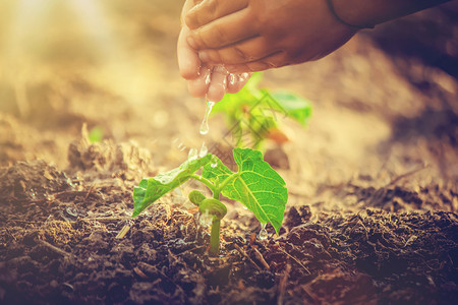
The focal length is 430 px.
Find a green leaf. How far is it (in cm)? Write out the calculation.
Pixel: (258, 187)
Edges: (235, 148), (279, 230)
Apparent size = √((279 − 235)² + (230 − 148)²) = 93 px
Actual size ≈ 5.9 cm
Depth = focal length × actual size ÷ apparent size = 430 × 5.9 ÷ 93 = 27.3 cm
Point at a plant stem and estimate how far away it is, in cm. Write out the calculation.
Pixel: (215, 238)
Edges: (214, 254), (216, 220)
Apparent size = √((216 − 214)² + (254 − 220)²) = 34 px
Actual size ≈ 2.3 cm
Depth = focal length × actual size ÷ apparent size = 430 × 2.3 ÷ 34 = 29.1 cm
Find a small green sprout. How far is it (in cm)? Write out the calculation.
Pixel: (222, 183)
Edges: (134, 187), (287, 191)
Apparent size = √((287 − 134)² + (191 − 187)²) = 153 px
Actual size ≈ 9.7 cm
Depth = focal length × actual size ÷ apparent size = 430 × 9.7 ÷ 153 = 27.3 cm
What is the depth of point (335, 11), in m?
0.246
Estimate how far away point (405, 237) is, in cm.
30.6
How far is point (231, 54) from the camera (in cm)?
28.6
